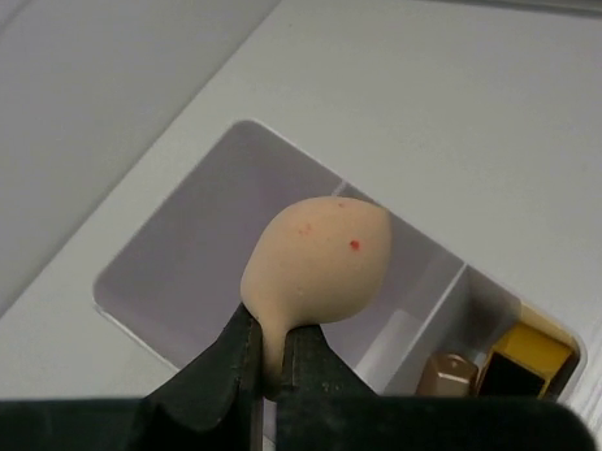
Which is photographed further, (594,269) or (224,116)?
(224,116)

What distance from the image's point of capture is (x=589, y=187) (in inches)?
11.29

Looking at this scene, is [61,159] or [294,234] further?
[61,159]

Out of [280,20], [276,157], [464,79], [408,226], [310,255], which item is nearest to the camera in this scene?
[310,255]

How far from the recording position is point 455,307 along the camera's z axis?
0.621 feet

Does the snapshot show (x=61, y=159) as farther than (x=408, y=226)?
Yes

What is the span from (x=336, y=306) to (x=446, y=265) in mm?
91

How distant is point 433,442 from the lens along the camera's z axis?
0.104ft

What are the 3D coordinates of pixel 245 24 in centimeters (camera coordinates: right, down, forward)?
(-5.3, -19.0, 48.9)

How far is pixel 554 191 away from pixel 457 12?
19.2cm

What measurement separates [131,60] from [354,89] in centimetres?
18.0

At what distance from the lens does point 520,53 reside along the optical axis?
0.362 metres

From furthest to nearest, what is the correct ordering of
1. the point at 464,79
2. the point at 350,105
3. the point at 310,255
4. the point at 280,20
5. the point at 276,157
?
1. the point at 280,20
2. the point at 350,105
3. the point at 464,79
4. the point at 276,157
5. the point at 310,255

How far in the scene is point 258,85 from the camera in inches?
17.53

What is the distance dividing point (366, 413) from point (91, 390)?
1.111 ft

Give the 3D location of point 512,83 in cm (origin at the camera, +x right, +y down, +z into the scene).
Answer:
(14.5, -9.6, 34.9)

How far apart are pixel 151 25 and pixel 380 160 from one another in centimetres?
22.0

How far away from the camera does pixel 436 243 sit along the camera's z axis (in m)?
0.188

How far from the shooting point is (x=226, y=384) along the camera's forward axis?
3.35 inches

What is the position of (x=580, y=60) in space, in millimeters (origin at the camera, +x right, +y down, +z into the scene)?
(186, -110, 340)

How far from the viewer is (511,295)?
0.181 meters

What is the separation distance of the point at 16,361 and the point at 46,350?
0.026 metres

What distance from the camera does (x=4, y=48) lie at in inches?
13.55
